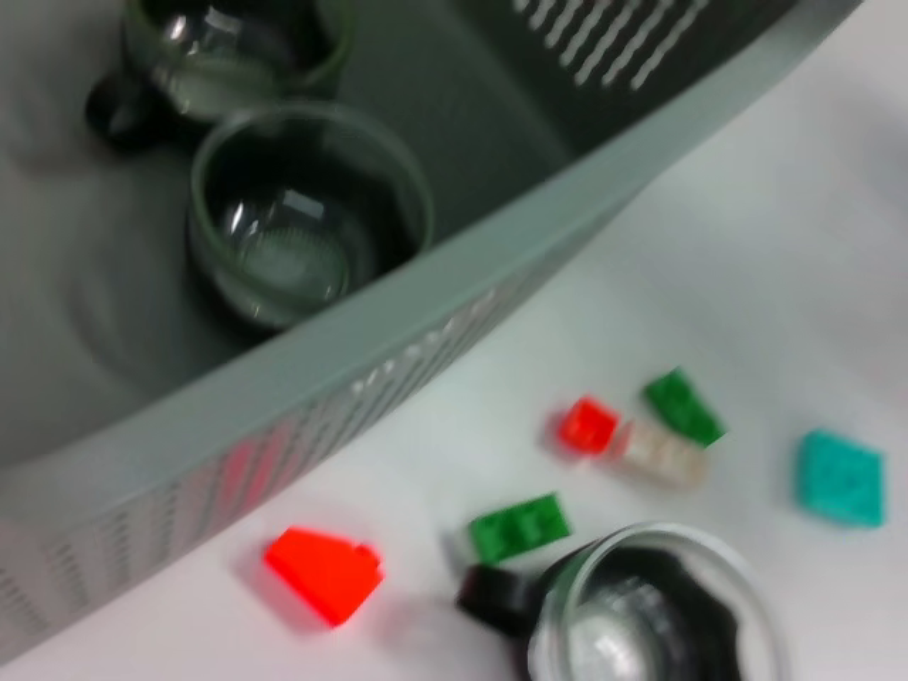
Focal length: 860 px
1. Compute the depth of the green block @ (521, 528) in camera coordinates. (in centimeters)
28.9 cm
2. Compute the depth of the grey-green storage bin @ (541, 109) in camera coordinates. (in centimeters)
37.7 cm
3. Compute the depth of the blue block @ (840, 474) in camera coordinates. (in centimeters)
34.0 cm
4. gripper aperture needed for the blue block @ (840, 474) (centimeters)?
3.4 cm
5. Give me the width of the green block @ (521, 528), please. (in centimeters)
1.5 cm
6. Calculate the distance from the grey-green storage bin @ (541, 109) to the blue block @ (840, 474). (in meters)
0.194 m
